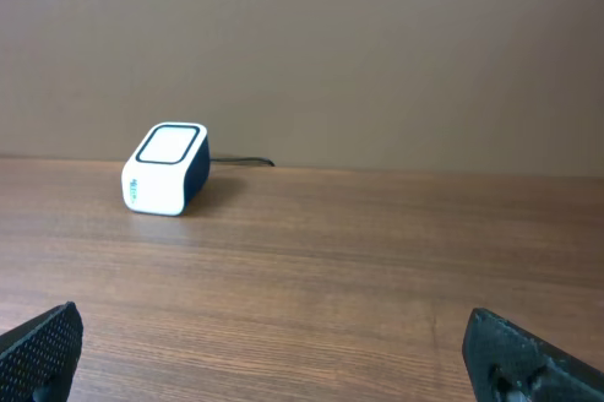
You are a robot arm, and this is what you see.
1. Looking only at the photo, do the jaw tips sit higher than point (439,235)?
No.
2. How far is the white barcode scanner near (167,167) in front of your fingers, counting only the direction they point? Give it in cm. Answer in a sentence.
Projected onto the approach axis, the distance from the fingertips to the white barcode scanner near (167,167) comes to 39.0 cm.
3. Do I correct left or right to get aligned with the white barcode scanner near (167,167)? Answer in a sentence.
Relative to the gripper, the white barcode scanner near (167,167) is on the left.
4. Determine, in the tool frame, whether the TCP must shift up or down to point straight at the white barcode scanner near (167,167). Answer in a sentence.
For pointing at the white barcode scanner near (167,167), the required vertical shift in the gripper's frame is down.
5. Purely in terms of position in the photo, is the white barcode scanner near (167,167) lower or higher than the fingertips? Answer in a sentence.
In the photo, the white barcode scanner near (167,167) appears higher than the fingertips.
